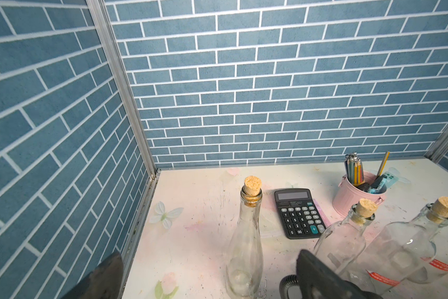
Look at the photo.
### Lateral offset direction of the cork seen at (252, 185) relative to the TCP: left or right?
Right

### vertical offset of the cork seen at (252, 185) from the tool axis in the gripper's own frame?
Down 4.7cm

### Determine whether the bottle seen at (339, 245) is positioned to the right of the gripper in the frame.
Yes

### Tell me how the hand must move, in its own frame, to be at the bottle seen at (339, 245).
Right 22.7cm, down 18.4cm, forward 14.2cm

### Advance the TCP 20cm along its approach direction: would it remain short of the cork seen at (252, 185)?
No

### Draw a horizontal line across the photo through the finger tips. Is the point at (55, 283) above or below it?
Below

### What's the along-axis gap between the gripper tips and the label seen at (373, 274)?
14.6cm

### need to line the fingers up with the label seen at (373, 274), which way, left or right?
Right

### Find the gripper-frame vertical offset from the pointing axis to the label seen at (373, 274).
Down 26.8cm

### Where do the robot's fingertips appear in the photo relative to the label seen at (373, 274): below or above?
Above

